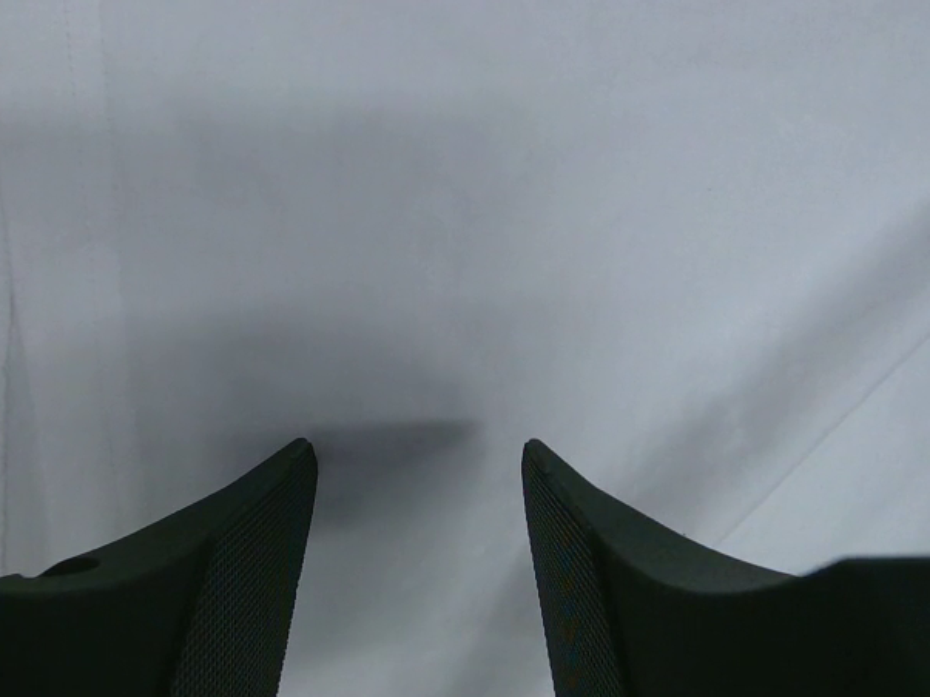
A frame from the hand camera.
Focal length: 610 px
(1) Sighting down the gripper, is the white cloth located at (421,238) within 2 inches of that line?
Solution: yes
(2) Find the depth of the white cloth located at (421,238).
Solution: 5.9 inches, roughly.
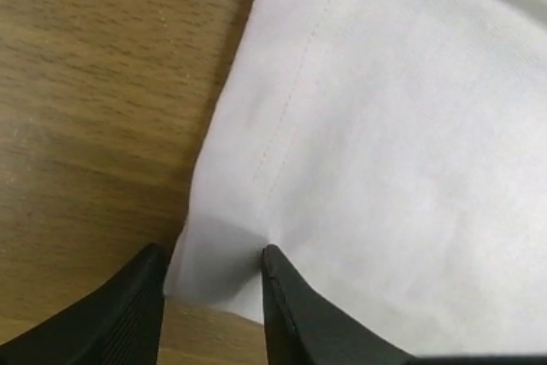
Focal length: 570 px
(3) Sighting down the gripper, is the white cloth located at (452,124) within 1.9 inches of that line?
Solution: no
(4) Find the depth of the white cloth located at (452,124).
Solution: 6.0 inches, roughly.
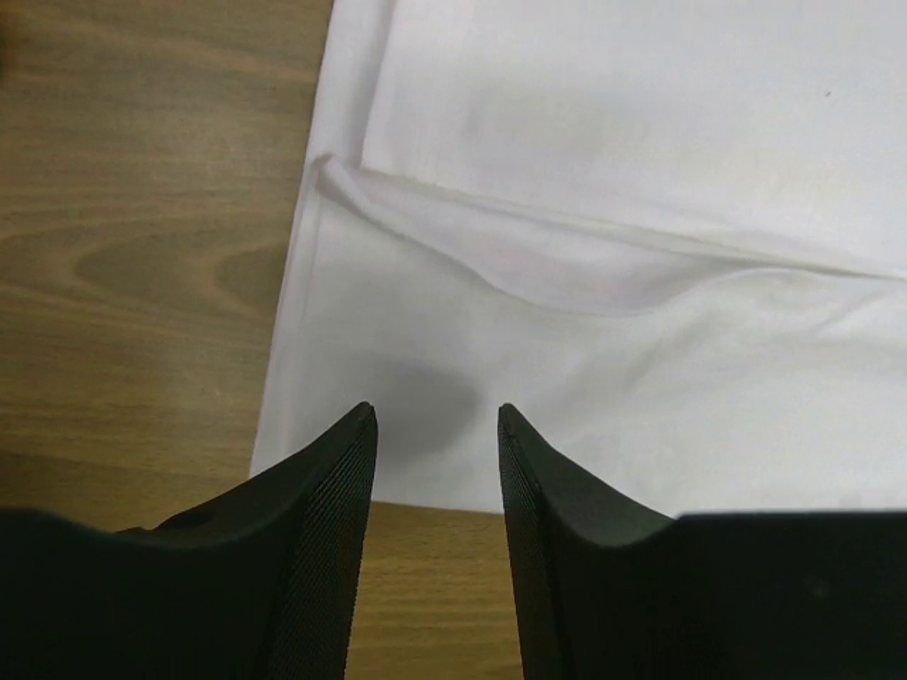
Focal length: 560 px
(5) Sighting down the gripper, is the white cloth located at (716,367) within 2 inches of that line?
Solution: no
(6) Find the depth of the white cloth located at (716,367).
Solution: 7.0 inches, roughly.
